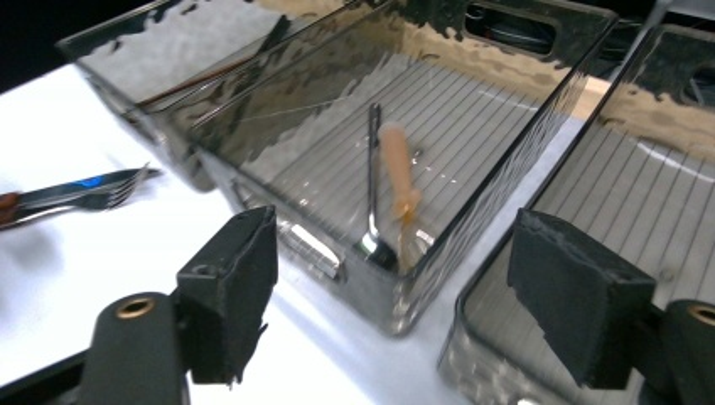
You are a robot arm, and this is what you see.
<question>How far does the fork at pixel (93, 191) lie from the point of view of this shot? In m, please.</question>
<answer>about 0.286 meters</answer>
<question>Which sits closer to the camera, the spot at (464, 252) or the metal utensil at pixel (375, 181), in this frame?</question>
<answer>the spot at (464, 252)</answer>
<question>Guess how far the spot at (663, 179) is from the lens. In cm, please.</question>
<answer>about 25.3 centimeters</answer>
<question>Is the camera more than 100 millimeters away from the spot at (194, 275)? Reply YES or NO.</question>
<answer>NO</answer>
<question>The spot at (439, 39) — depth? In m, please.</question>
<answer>about 0.350 meters</answer>
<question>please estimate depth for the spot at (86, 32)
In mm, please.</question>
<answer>about 297 millimeters</answer>
